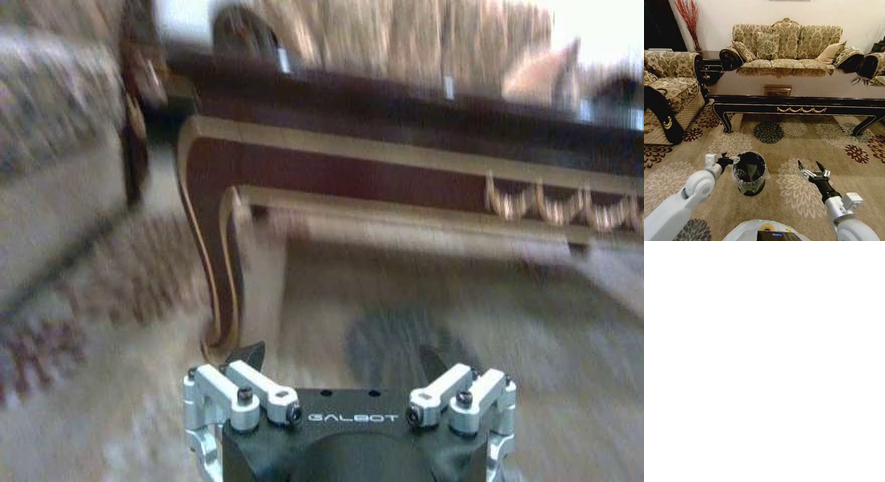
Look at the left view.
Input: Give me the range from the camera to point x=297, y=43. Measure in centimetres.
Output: 171.7 centimetres
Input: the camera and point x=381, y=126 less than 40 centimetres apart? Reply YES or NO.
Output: NO
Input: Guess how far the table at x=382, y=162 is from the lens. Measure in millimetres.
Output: 649 millimetres
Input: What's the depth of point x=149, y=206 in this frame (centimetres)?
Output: 138.8 centimetres
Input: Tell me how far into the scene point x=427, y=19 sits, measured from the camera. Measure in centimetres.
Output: 215.4 centimetres
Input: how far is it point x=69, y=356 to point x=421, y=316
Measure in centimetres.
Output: 92.6 centimetres
